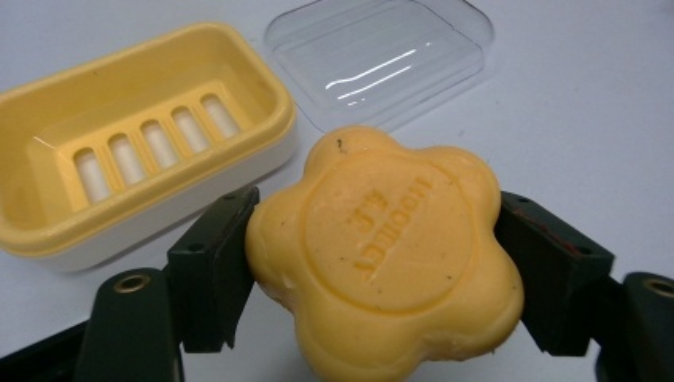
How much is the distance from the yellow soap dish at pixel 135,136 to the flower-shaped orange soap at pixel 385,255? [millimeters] 169
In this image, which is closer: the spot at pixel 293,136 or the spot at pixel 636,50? spot at pixel 293,136
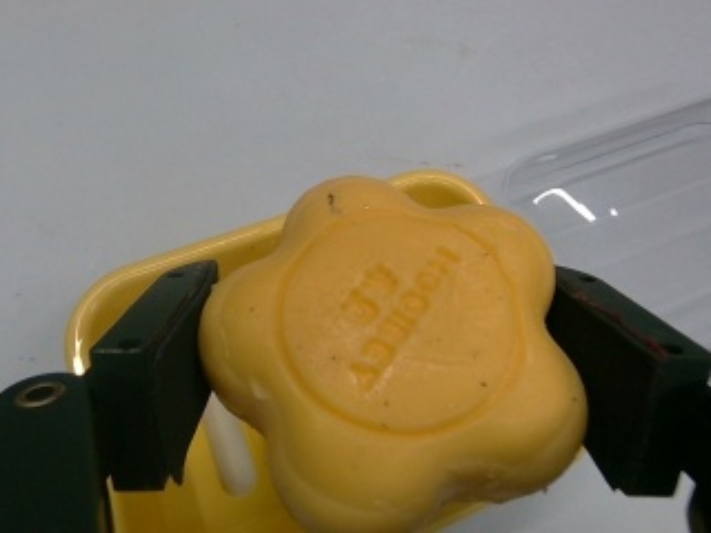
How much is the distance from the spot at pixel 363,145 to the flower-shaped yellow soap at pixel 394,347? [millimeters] 148
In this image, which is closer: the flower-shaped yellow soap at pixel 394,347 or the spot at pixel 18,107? flower-shaped yellow soap at pixel 394,347
